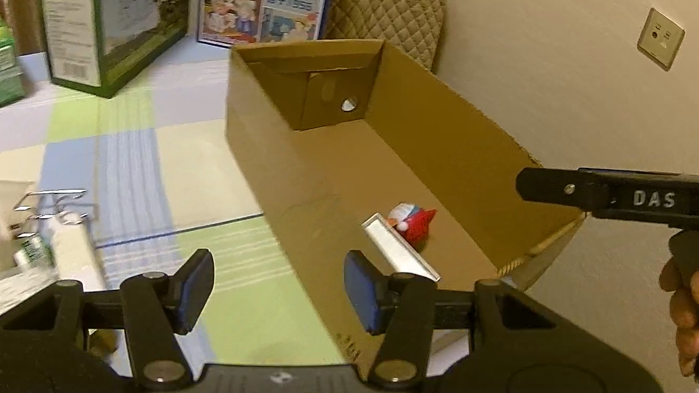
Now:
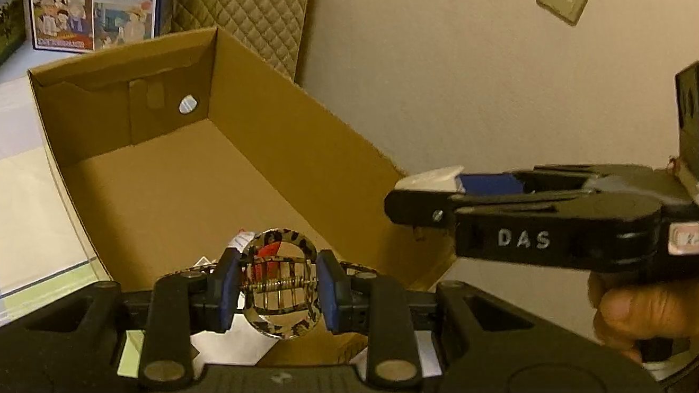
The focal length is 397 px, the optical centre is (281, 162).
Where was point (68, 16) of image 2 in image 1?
[236, 16]
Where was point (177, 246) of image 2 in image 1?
[340, 212]
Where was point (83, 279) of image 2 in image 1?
[253, 229]
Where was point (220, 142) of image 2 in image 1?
[374, 139]
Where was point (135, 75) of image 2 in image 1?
[316, 68]
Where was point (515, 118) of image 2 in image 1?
[614, 155]
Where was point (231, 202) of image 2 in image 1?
[385, 186]
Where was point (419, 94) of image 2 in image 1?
[533, 129]
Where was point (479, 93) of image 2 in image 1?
[585, 130]
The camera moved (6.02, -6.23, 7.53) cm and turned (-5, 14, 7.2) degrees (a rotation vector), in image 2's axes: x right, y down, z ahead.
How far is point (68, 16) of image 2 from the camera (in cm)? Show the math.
In image 1: (236, 16)
Lens distortion: too large to triangulate
Depth: about 51.1 cm
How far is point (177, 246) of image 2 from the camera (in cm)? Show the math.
In image 1: (340, 212)
Lens distortion: small
With the camera's turn undone = (340, 212) rotated by (5, -14, -7.2) degrees = (246, 175)
Disparity in y = 175 - 246 = -71 px
Pixels from centre = 175 - 162 = 13 px
Depth = (focal length * move down - pixels from centre * move ahead) / disparity = (397 * (-6.23) - 13 * 7.53) / (-71) = (-2473.31 - 97.89) / (-71) = -2571.2 / (-71) = 36.2 cm
